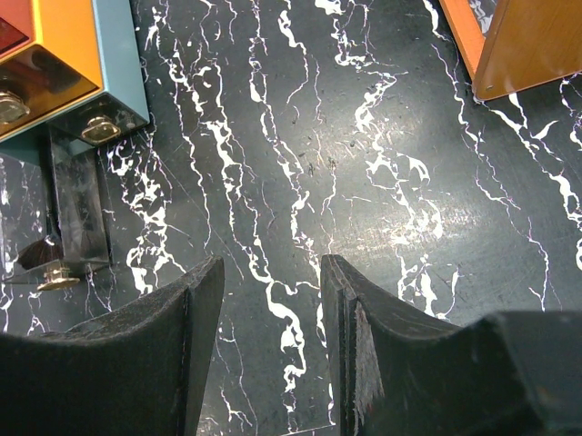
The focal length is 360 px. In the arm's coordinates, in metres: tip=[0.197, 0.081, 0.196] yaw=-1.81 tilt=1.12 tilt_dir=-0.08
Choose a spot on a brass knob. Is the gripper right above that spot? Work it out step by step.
Brass knob: pixel (13, 108)
Spot straight below the gripper: (342, 281)
Gap right in the picture ≈ -0.283 m
Gap up in the picture ≈ 0.160 m
Picture right, in the arm's axes = (cos(yaw), sin(yaw)) = (cos(-1.81), sin(-1.81)) = (-0.237, -0.972)
Picture up, in the arm's axes = (-sin(yaw), cos(yaw)) = (0.972, -0.237)
Move = gap right × picture right + gap up × picture up = -0.283 × (-0.237, -0.972) + 0.160 × (0.972, -0.237) = (0.223, 0.237) m
New position = tip + move = (0.197, 0.081) + (0.223, 0.237) = (0.420, 0.318) m
Length of the move = √(0.223² + 0.237²) = 0.325 m
Lined up (within 0.02 m)? 0.325 ≥ 0.02, so no
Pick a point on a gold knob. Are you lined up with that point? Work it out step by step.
Gold knob: pixel (57, 277)
Spot straight below the gripper: (342, 281)
Gap right in the picture ≈ -0.289 m
Gap up in the picture ≈ 0.008 m
Picture right, in the arm's axes = (cos(yaw), sin(yaw)) = (cos(-1.81), sin(-1.81)) = (-0.237, -0.972)
Picture up, in the arm's axes = (-sin(yaw), cos(yaw)) = (0.972, -0.237)
Move = gap right × picture right + gap up × picture up = -0.289 × (-0.237, -0.972) + 0.008 × (0.972, -0.237) = (0.076, 0.279) m
New position = tip + move = (0.197, 0.081) + (0.076, 0.279) = (0.273, 0.360) m
Length of the move = √(0.076² + 0.279²) = 0.289 m
Lined up (within 0.02 m)? 0.289 ≥ 0.02, so no
